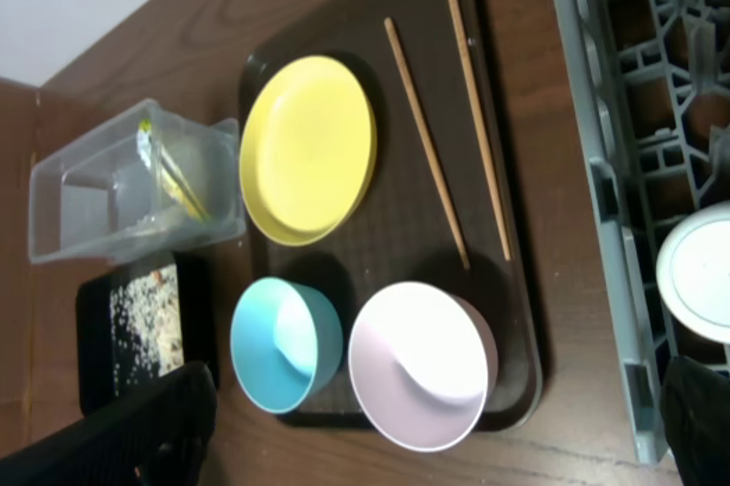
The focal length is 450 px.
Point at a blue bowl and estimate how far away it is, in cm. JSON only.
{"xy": [286, 344], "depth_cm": 45.8}
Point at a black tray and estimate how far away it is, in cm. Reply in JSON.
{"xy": [392, 247], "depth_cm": 39.7}
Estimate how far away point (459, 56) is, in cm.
37.0
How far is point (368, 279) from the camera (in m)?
0.409
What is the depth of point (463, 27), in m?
0.366
